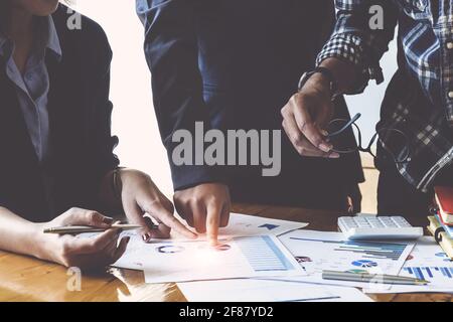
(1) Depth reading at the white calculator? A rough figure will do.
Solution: About 1.4 m
